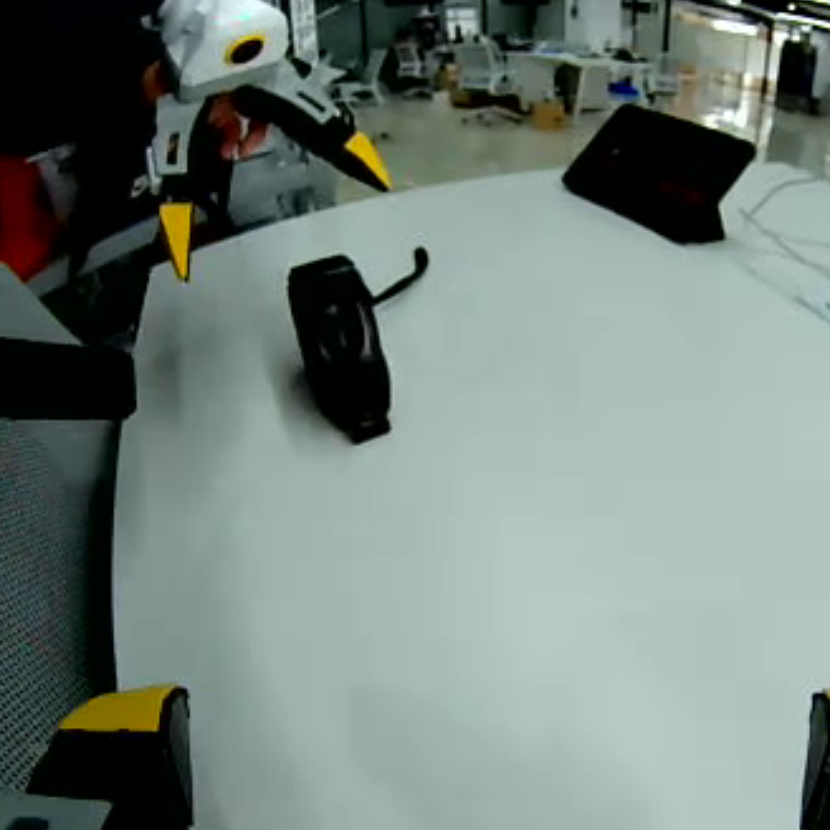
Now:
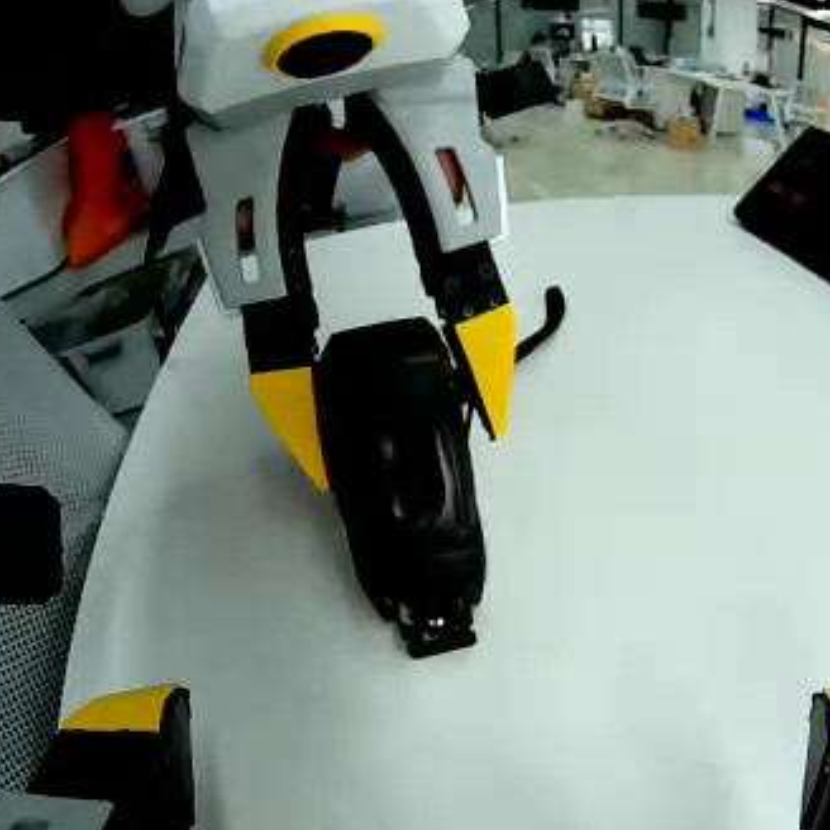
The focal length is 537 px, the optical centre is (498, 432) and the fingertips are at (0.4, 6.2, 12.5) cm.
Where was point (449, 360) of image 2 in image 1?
[360, 277]
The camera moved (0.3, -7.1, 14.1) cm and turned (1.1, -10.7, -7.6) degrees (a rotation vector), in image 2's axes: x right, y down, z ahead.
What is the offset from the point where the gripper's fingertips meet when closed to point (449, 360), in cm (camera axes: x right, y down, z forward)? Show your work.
Same point in image 1: (360, 277)
Lens distortion: too large to triangulate
Depth by eye ≈ 17.0 cm
Right of the camera = (x - centre x) * depth / focal length = (449 - 498) * 17.0 / 537 = -1.6 cm
Down from the camera = (y - centre y) * depth / focal length = (360 - 432) * 17.0 / 537 = -2.3 cm
From the fingertips = (right, down, depth) - fingertips = (-1.6, -2.3, 17.0) - (0.4, 6.2, 12.5) = (-2.0, -8.5, 4.5) cm
Between the fingers? no
